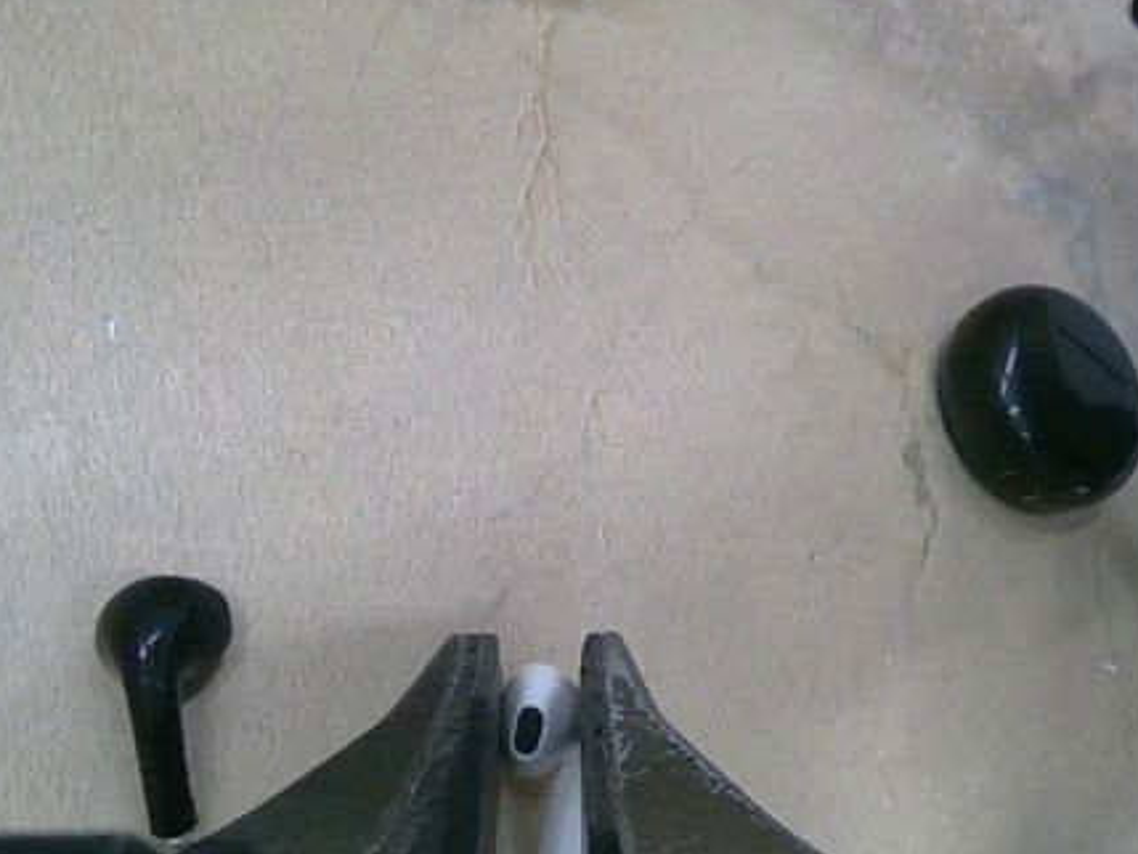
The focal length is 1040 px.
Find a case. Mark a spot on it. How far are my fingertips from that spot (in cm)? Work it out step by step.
Where the fingertips would meet: at (537, 658), depth ≈ 14.8 cm
Case: at (1038, 393), depth ≈ 21.1 cm
Forward = object depth − fingertip depth = 21.1 − 14.8 = 6.3 cm
Right of the fingertips ≈ 9.9 cm
Down from the fingertips ≈ -4.3 cm
Straight-line distance = √(forward² + right² + down²) = √(6.3² + 9.9² + (-4.3)²) = 12.5 cm
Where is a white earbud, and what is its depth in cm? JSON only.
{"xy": [531, 720], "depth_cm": 14.7}
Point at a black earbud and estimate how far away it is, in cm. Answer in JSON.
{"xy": [157, 643], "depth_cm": 12.8}
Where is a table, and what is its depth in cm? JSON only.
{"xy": [263, 240], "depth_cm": 16.3}
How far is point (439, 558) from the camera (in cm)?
16.0
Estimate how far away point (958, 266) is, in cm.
24.0
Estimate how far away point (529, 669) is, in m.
0.157
